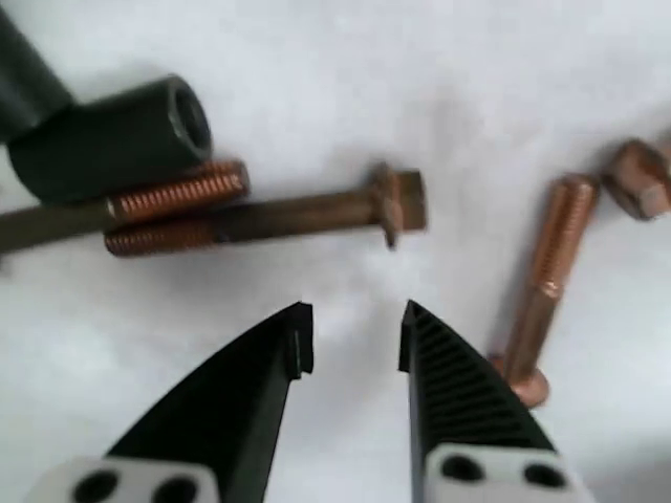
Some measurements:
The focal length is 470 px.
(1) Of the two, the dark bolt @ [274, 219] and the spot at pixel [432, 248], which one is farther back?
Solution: The spot at pixel [432, 248]
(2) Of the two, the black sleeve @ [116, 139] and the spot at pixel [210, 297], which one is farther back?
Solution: The spot at pixel [210, 297]
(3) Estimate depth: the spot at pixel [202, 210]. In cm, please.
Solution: ~10.8cm
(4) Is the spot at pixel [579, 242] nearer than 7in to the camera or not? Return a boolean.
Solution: True
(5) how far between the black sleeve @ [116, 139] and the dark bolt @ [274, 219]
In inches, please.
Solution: ~1.4in
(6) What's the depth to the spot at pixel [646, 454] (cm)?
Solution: ~18.3cm
